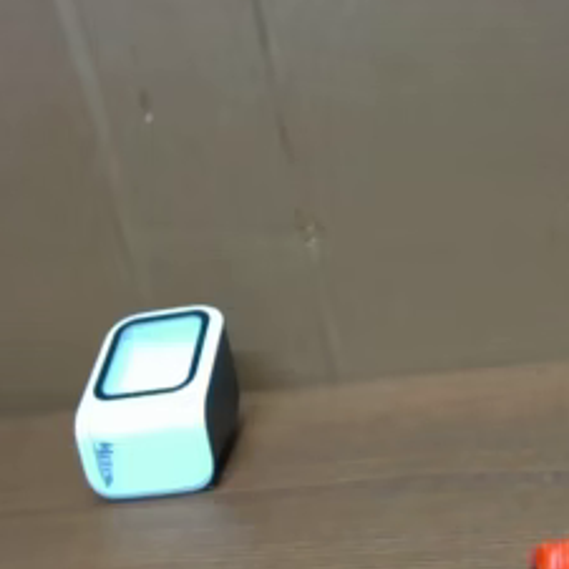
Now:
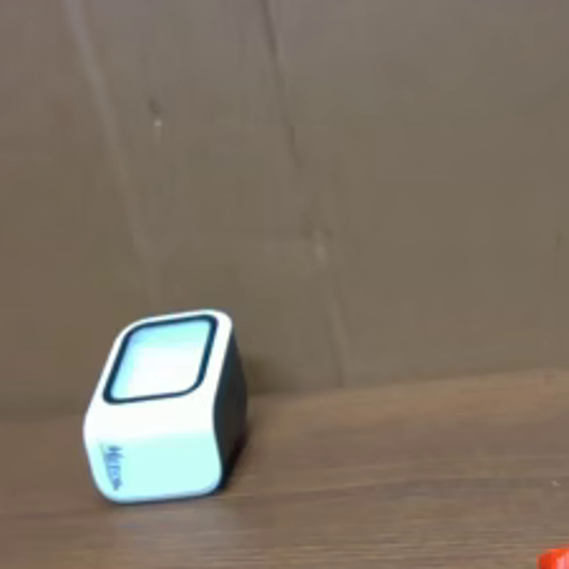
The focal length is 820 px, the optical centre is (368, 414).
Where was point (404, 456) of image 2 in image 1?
[397, 451]
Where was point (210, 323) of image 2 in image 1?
[201, 318]
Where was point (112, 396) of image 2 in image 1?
[103, 392]
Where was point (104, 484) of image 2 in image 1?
[96, 481]
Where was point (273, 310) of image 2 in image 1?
[264, 306]
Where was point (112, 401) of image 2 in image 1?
[103, 397]
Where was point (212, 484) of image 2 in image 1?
[205, 480]
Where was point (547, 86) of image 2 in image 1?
[539, 80]
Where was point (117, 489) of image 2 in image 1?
[108, 486]
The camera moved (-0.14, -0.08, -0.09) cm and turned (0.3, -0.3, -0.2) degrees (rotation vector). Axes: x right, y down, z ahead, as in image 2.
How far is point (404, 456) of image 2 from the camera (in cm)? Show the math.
In image 1: (397, 451)
Lens distortion: small
With the camera's turn undone = (397, 451) rotated by (-0.3, 0.3, 0.2) degrees = (401, 455)
Disparity in x = 401 - 404 = -3 px, too small to triangulate
Depth by eye ~ 53.8 cm
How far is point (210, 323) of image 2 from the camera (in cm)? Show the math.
In image 1: (201, 318)
Lens distortion: small
With the camera's turn undone = (201, 318) rotated by (-0.3, 0.3, 0.2) degrees = (206, 322)
Disparity in x = 206 - 210 = -4 px, too small to triangulate
Depth by eye ~ 58.3 cm
